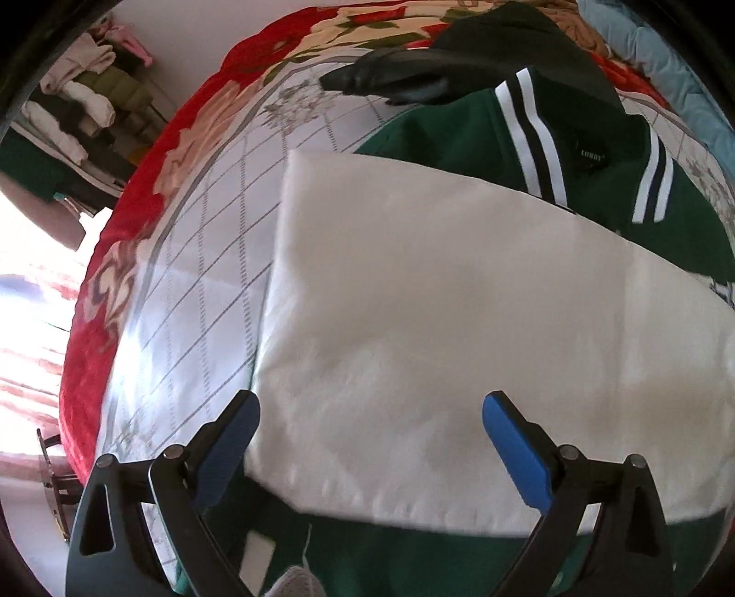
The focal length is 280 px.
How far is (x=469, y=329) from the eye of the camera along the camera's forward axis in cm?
15.2

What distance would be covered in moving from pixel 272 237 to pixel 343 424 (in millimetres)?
179

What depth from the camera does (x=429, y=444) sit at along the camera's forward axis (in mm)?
141

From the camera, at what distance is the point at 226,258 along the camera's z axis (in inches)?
9.95

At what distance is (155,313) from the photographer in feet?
0.86

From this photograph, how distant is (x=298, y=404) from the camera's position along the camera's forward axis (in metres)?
0.16

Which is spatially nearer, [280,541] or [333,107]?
[280,541]

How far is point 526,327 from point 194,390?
0.887ft

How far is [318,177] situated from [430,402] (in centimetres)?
16.2

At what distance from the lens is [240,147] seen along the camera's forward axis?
1.025ft

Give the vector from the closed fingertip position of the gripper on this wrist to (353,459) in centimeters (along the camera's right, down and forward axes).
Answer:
(-0.9, 4.9, 1.3)

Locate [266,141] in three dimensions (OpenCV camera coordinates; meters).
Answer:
(-0.134, -0.219, 0.300)

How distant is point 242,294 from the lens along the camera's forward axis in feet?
0.77

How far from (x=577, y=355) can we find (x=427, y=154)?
171 mm

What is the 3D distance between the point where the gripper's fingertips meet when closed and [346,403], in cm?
3.1

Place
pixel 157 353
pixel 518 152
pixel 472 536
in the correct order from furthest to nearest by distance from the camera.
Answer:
pixel 157 353, pixel 518 152, pixel 472 536

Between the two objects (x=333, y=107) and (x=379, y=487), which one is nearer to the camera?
(x=379, y=487)

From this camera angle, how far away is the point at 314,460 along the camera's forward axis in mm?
148

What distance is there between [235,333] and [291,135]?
0.801 feet

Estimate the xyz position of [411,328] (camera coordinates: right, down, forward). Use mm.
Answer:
(23, 10, 156)

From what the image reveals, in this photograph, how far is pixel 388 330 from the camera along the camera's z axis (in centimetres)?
15.8

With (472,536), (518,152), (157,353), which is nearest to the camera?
(472,536)

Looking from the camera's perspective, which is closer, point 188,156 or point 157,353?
point 157,353

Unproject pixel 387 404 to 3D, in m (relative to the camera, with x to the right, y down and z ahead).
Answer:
(0.009, 0.051, 0.148)

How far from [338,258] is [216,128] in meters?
0.44

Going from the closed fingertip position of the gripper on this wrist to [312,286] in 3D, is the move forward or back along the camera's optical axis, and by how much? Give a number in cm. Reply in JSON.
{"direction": "forward", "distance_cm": 3.8}

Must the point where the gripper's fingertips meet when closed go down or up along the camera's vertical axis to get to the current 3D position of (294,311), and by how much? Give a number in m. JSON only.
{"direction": "up", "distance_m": 0.034}
